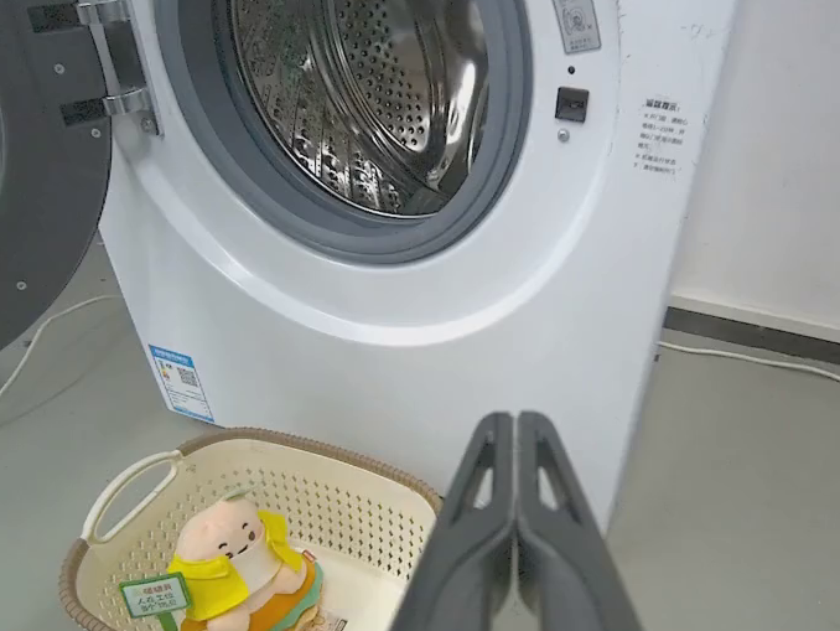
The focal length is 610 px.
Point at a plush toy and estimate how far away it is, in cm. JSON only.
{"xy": [252, 582], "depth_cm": 53.7}
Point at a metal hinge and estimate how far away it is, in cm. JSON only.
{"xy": [109, 14], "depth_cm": 50.7}
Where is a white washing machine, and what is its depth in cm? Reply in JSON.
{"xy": [389, 129], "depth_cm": 85.9}
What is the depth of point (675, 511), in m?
0.77
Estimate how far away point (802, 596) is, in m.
0.68
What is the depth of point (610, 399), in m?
0.55
